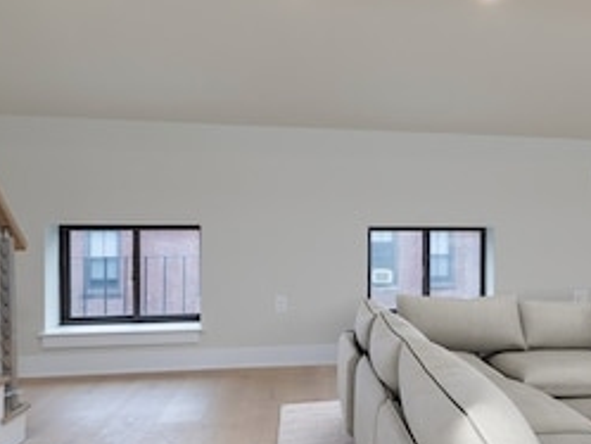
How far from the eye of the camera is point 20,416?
3.93m

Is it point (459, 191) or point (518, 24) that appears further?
point (459, 191)

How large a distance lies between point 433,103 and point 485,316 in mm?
2164

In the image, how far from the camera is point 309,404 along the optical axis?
425cm

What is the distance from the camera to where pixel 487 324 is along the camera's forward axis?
3520 millimetres

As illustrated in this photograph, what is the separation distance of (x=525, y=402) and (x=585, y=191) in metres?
3.54

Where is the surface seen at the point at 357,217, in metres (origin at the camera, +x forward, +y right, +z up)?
(5.51, 0.59, 0.04)

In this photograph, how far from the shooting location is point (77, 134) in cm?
558

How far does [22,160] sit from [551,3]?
166 inches

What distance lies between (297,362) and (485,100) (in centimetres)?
273

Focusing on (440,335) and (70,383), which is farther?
(70,383)

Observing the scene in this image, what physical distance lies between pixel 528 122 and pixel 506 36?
1.11 m

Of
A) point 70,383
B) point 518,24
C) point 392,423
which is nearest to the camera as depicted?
point 392,423

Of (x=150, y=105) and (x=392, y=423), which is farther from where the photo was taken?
(x=150, y=105)

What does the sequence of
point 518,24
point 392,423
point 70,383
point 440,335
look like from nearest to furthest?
point 392,423 < point 440,335 < point 518,24 < point 70,383

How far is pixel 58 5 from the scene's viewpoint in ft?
14.6

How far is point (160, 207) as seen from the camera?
18.3 feet

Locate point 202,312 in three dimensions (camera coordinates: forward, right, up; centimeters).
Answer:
(556, -67, -75)

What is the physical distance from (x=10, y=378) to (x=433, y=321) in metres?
2.31

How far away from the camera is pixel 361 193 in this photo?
217 inches

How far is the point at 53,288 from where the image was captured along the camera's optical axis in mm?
5758

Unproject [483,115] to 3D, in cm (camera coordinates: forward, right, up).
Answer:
(514, 163, 93)

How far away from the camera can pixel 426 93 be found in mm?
4941
